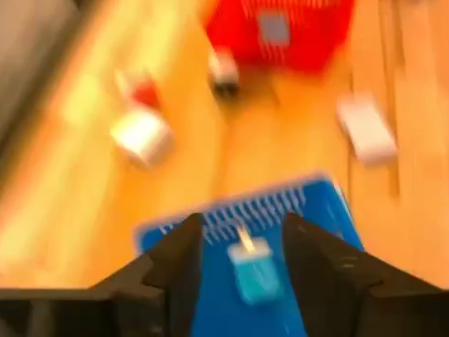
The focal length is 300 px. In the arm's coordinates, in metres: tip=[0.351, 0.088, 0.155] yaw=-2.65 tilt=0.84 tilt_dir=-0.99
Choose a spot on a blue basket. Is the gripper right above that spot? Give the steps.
Blue basket: pixel (311, 197)
Where the gripper would land: (249, 280)
Offset right in the image: about 0.051 m
Offset up in the image: about 0.060 m
Image right, in the arm's axes = (cos(yaw), sin(yaw)) = (cos(-2.65), sin(-2.65)) = (-0.882, -0.472)
Image up, in the arm's axes = (-sin(yaw), cos(yaw)) = (0.472, -0.882)
Move = offset right * image right + offset up * image up = 0.051 * (-0.882, -0.472) + 0.060 * (0.472, -0.882) = (-0.017, -0.077) m
New position = tip + move = (0.351, 0.088) + (-0.017, -0.077) = (0.334, 0.011) m
Length of the move = sqrt((-0.017)^2 + (-0.077)^2) = 0.079 m
Lined up (within 0.02 m)? 0.079 >= 0.02, so no
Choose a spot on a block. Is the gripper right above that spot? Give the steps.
Block: pixel (362, 123)
Where the gripper would land: (249, 280)
Offset right in the image: about 0.119 m
Offset up in the image: about 0.147 m
Image right, in the arm's axes = (cos(yaw), sin(yaw)) = (cos(-2.65), sin(-2.65)) = (-0.882, -0.472)
Image up, in the arm's axes = (-sin(yaw), cos(yaw)) = (0.472, -0.882)
Move = offset right * image right + offset up * image up = 0.119 * (-0.882, -0.472) + 0.147 * (0.472, -0.882) = (-0.036, -0.186) m
New position = tip + move = (0.351, 0.088) + (-0.036, -0.186) = (0.315, -0.098) m
Length of the move = sqrt((-0.036)^2 + (-0.186)^2) = 0.189 m
Lined up (within 0.02 m)? 0.189 >= 0.02, so no
